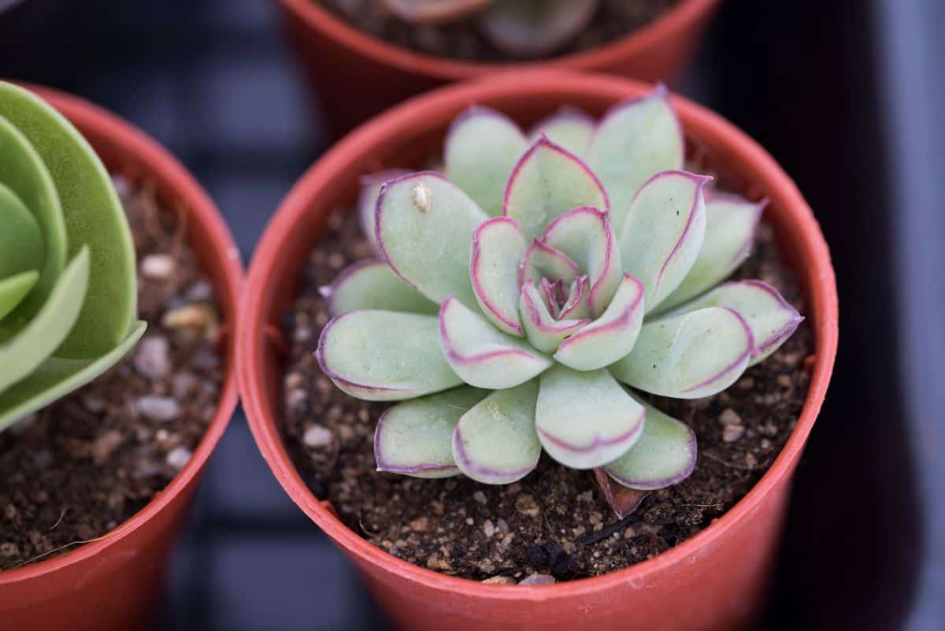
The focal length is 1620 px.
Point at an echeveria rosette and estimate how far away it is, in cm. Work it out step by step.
Location: (549, 302)
Endpoints: (322, 366), (750, 246)
Size in the image = √((750 − 322)² + (366 − 246)²) = 445 px
Real size ≈ 5.7 cm
Distance = focal length × real size ÷ size in the image = 1620 × 5.7 ÷ 445 = 20.8 cm
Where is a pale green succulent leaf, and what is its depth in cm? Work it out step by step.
Location: (636, 147)
Endpoints: (613, 227), (665, 87)
Size in the image = √((665 − 613)² + (227 − 87)²) = 149 px
Real size ≈ 2.0 cm
Distance = focal length × real size ÷ size in the image = 1620 × 2.0 ÷ 149 = 21.7 cm
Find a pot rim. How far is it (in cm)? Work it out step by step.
Location: (454, 103)
Endpoints: (237, 358), (832, 269)
Size in the image = √((832 − 237)² + (358 − 269)²) = 602 px
Real size ≈ 8.4 cm
Distance = focal length × real size ÷ size in the image = 1620 × 8.4 ÷ 602 = 22.6 cm
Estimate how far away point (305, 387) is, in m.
0.234
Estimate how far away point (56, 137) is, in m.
0.205
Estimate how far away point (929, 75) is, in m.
0.246
